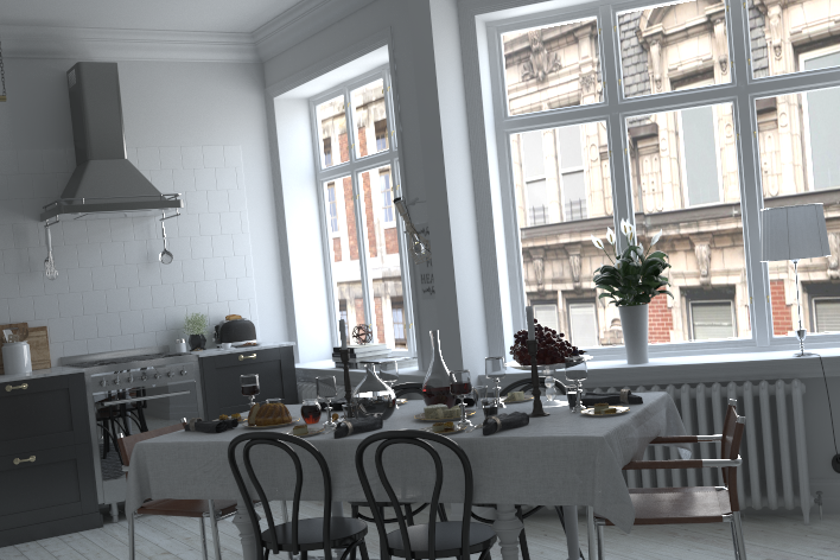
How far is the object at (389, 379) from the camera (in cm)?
477.2
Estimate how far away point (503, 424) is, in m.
3.831
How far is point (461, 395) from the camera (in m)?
3.995
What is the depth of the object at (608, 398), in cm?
426.5
